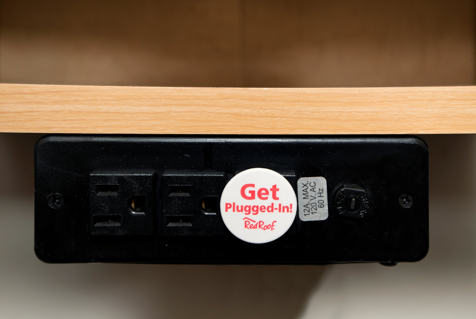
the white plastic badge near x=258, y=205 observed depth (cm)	12.9
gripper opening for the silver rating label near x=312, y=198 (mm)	12
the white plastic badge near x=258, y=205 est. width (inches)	1.2
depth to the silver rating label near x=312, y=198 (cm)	13.5
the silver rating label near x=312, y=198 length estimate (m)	0.018
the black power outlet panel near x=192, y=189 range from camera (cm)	13.5
